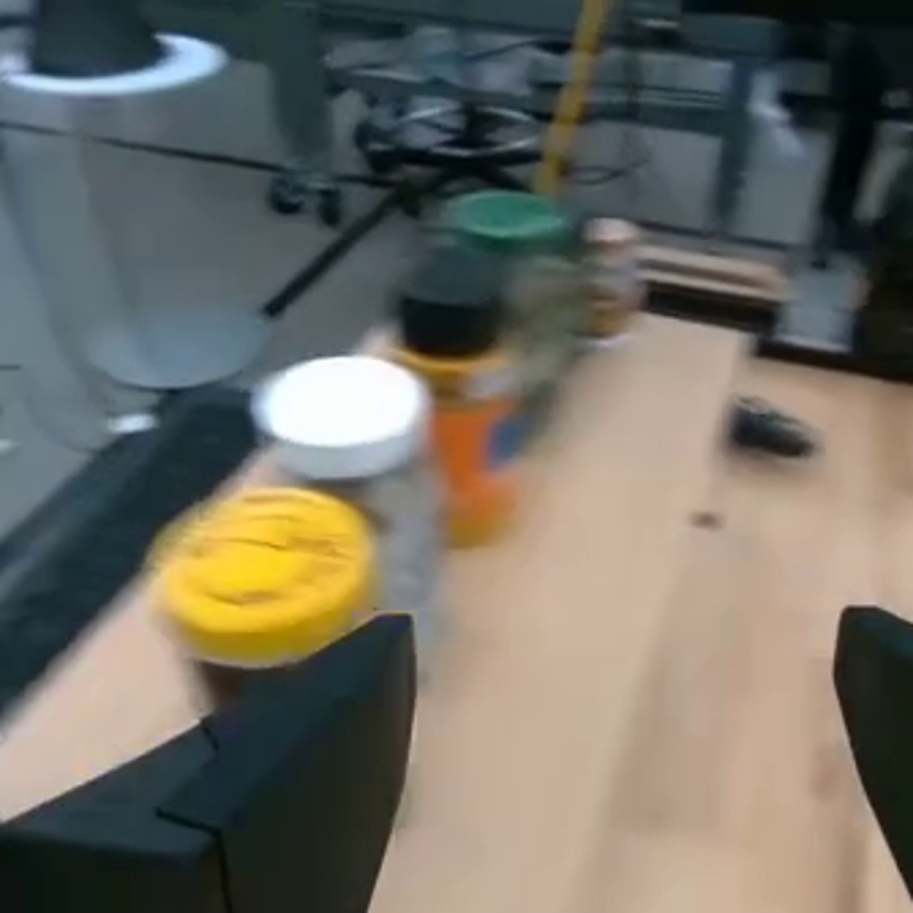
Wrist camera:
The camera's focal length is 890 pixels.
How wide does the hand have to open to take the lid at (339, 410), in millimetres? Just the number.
50
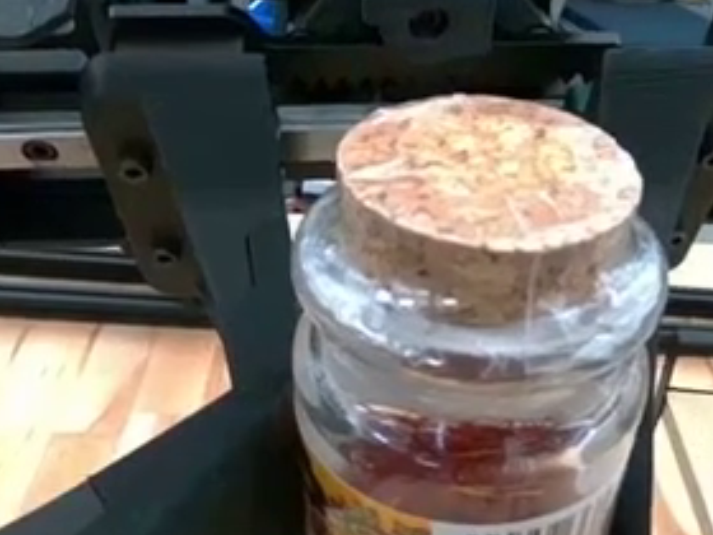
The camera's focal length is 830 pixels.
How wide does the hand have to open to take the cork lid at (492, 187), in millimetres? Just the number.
28
